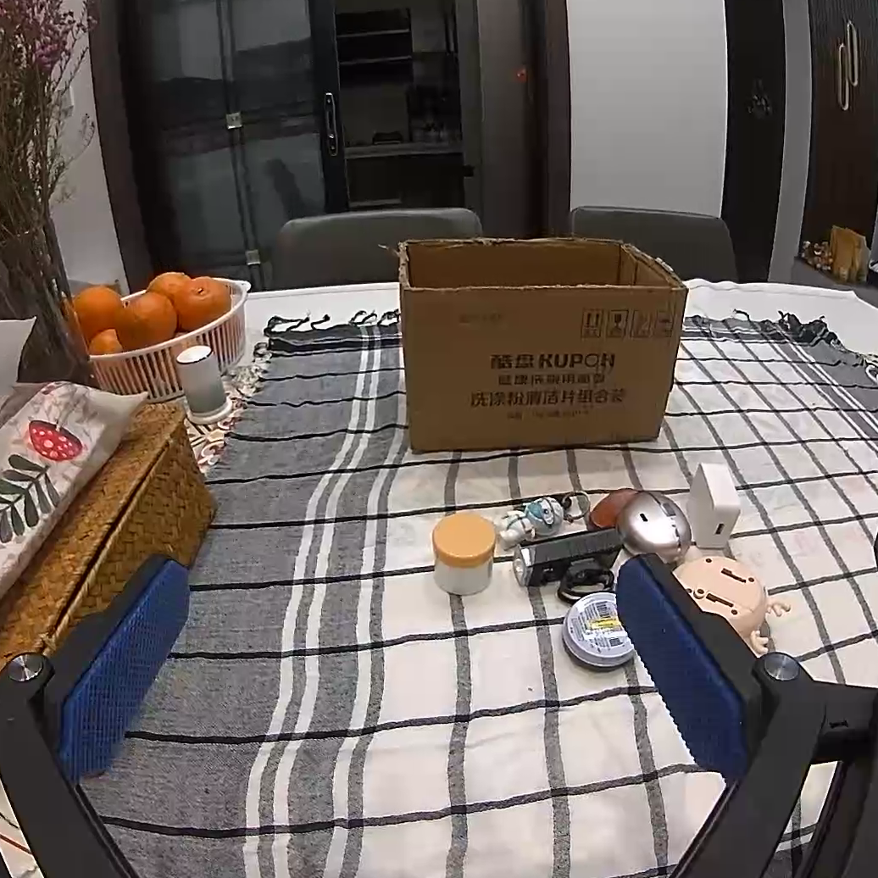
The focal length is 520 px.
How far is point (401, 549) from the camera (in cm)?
35.9
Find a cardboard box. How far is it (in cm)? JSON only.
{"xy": [527, 341], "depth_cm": 38.7}
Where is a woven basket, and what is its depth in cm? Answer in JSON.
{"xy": [146, 501], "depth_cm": 29.5}
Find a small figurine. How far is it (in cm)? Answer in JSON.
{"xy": [720, 585], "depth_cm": 26.2}
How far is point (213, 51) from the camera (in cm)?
135.2
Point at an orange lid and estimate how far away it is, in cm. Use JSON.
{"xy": [461, 539], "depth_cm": 31.4}
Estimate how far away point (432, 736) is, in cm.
23.8
